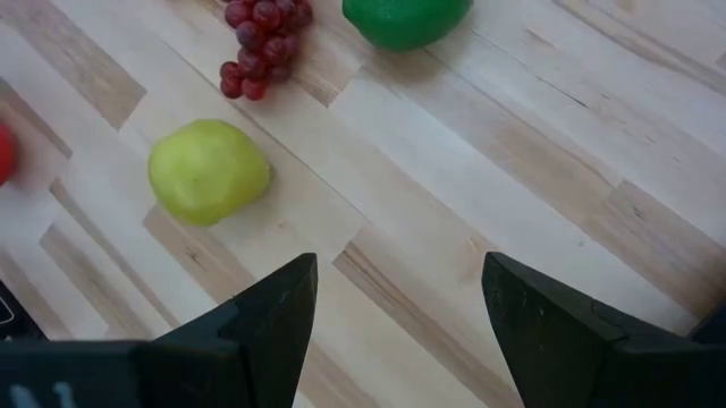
Q1. Looking at the wrist camera feed, what's the up/down separation between the dark red fruit at (251, 35) and the gripper's pointing line? Measure in inches.
A1. Up 3.1 inches

Q2. Tell me the along-axis distance from the gripper's tips to the green fruit at (208, 163). Measure in inches.
A2. 5.3 inches

Q3. Could you work out how far sideways the hand needs to shift to line up with the green fruit at (208, 163)? Measure in inches.
A3. Left 4.5 inches

Q4. How far does the hand have to reach forward to get level with the dark red fruit at (251, 35)? Measure in inches.
A4. 7.1 inches

Q5. Could you tell me how far to the left or right the dark red fruit at (251, 35) is from the fingers? Measure in inches.
A5. Left 3.6 inches

